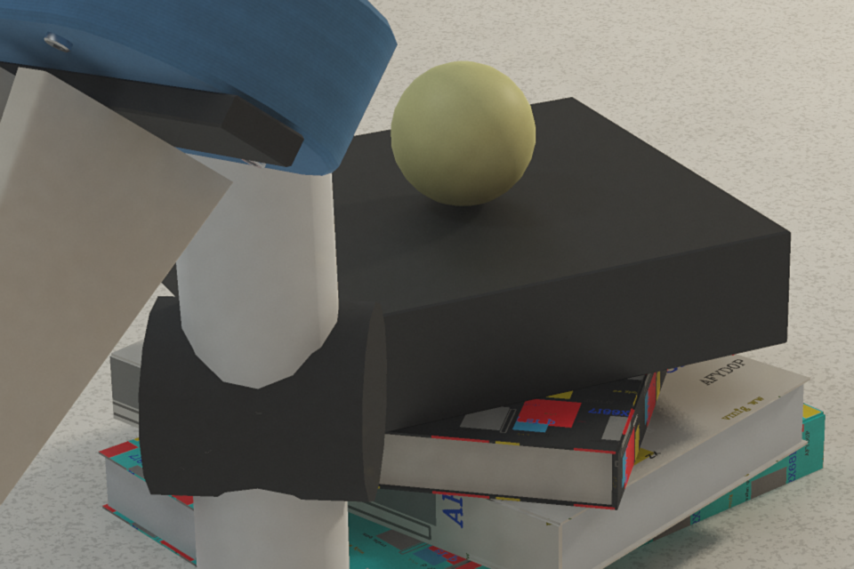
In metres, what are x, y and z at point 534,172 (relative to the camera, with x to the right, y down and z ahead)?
(0.043, -0.046, 1.171)

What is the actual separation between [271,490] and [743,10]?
906mm

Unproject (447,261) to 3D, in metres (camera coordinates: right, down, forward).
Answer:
(0.008, -0.009, 1.086)

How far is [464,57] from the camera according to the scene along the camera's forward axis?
1.70 m

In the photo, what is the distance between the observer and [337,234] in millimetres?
1113

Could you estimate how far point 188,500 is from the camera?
1.13 meters

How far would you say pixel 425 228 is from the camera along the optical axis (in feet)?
3.66

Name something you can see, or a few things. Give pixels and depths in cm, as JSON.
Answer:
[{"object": "ball", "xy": [463, 133], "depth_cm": 110.3}]

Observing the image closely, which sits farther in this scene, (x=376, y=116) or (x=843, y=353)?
(x=376, y=116)

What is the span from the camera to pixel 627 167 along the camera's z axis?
1.17 meters

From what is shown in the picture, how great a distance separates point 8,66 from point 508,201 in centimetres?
61.2

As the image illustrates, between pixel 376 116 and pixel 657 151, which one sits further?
pixel 376 116

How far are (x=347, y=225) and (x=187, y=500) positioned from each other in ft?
0.41

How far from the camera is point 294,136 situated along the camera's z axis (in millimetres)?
476

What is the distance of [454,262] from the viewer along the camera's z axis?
1.08m

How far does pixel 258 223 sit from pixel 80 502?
329mm

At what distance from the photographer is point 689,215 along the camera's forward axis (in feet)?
3.69
